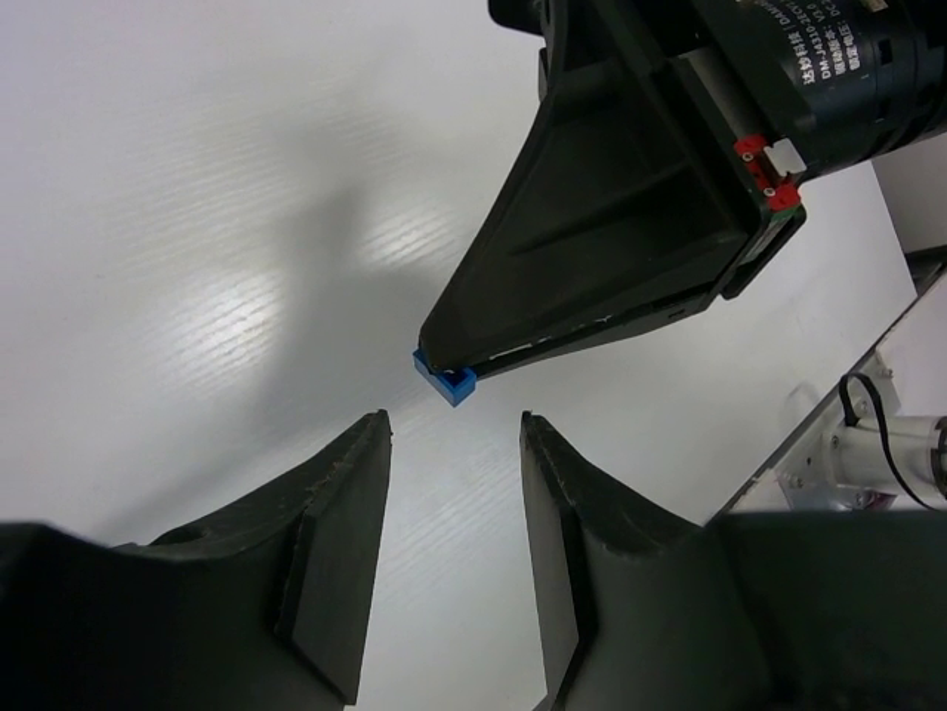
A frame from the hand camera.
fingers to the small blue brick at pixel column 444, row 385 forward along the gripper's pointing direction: 9 mm
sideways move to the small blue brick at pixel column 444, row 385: 2 mm to the left
